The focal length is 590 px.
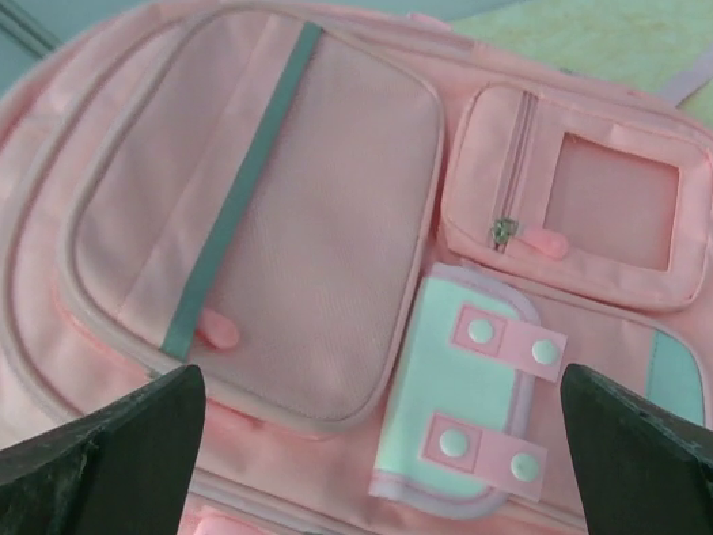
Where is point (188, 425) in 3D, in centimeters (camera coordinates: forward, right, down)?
(13.4, -3.8, 3.6)

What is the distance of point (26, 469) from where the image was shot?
8.2cm

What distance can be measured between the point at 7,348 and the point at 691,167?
0.36m

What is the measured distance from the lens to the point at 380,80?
32.4cm

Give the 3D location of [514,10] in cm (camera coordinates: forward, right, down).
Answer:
(61.1, 16.5, -26.8)

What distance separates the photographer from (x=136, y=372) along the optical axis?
24.5 cm

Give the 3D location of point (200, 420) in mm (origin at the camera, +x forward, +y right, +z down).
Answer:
(142, -37, 37)

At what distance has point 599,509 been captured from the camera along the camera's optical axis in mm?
116

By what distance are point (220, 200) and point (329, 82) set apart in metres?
0.09

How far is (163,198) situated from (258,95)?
0.246ft

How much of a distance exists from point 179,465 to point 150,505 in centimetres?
1.5

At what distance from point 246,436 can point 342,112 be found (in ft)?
0.56

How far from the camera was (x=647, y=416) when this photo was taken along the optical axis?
0.335 feet

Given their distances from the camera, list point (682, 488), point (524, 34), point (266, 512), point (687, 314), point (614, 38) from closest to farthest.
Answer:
point (682, 488)
point (266, 512)
point (687, 314)
point (614, 38)
point (524, 34)

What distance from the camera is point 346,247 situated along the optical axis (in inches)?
11.05

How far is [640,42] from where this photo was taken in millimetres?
500

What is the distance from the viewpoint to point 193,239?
0.872 ft

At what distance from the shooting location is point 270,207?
0.922 feet

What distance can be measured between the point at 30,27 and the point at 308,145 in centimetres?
76.4

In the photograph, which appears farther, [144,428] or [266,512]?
[266,512]

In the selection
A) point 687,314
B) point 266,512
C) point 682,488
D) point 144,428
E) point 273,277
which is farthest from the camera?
point 687,314

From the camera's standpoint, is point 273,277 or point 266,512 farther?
point 273,277

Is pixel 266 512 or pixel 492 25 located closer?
pixel 266 512
